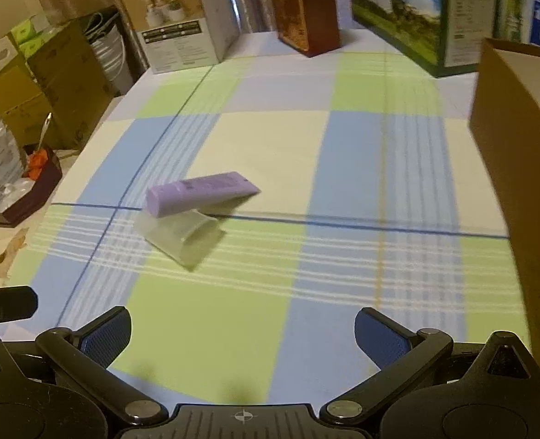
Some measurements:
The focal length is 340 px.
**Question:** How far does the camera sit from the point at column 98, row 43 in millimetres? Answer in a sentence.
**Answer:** Its depth is about 1140 mm.

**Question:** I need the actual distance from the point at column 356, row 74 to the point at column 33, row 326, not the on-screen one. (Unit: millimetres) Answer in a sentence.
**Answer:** It's about 516 mm.

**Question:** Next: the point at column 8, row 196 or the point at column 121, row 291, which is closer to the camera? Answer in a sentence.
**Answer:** It's the point at column 121, row 291.

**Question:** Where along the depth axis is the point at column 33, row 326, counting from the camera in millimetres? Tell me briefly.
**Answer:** Approximately 281 mm.

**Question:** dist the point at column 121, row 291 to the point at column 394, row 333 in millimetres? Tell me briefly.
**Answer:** Close to 267 mm.

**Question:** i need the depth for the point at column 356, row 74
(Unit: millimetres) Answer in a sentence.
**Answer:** The depth is 455 mm.

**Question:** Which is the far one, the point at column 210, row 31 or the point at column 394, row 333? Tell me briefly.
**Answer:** Farther: the point at column 210, row 31

